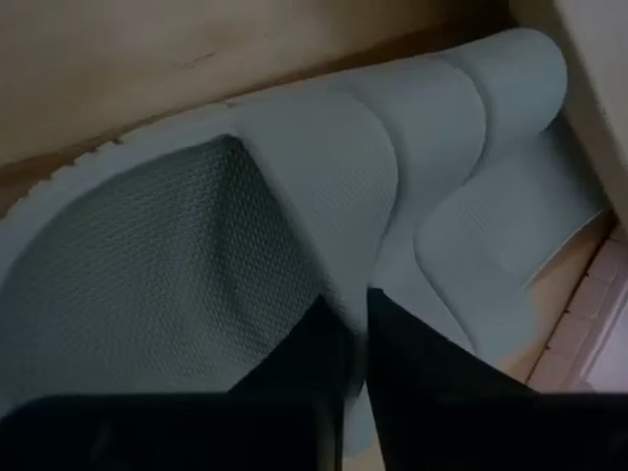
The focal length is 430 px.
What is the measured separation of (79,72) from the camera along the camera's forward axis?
0.289 ft

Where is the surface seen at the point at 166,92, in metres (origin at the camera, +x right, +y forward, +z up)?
(-0.034, 0.098, 0.033)

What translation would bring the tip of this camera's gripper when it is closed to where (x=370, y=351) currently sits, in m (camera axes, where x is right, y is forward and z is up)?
(0.002, -0.023, -0.004)

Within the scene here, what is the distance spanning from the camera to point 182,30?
9.6cm

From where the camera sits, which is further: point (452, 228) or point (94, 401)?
point (452, 228)

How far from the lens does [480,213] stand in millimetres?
175

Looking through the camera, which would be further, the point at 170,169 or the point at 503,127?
the point at 503,127

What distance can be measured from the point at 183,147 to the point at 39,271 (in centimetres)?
4.1

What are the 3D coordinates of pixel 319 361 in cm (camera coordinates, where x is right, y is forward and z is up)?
(0.1, 6.7, -2.0)

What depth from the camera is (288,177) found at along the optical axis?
0.09 m

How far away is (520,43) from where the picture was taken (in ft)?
0.45

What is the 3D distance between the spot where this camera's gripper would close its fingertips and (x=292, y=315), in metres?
0.02

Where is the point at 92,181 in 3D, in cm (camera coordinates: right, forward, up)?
(-4.5, 8.5, 1.1)

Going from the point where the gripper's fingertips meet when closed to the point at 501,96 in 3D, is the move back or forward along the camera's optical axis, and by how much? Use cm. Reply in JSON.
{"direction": "forward", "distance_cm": 2.1}

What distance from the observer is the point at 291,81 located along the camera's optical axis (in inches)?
4.46

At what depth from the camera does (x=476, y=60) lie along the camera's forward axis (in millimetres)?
127

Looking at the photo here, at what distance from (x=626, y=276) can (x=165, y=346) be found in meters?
0.26

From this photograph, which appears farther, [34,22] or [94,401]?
[34,22]

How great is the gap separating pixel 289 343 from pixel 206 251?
0.05m

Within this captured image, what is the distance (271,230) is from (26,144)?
59 millimetres

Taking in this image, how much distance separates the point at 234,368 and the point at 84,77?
0.09 m

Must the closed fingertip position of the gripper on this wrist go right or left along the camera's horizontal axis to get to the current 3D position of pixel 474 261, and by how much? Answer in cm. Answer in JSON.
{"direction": "right", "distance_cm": 5.8}

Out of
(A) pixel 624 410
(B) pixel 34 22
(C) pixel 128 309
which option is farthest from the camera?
(C) pixel 128 309

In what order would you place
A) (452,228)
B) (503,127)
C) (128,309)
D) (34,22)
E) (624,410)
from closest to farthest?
(624,410) < (34,22) < (128,309) < (503,127) < (452,228)

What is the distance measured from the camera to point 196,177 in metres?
0.10

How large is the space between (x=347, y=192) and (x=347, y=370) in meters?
0.04

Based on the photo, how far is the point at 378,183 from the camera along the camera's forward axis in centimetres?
11.0
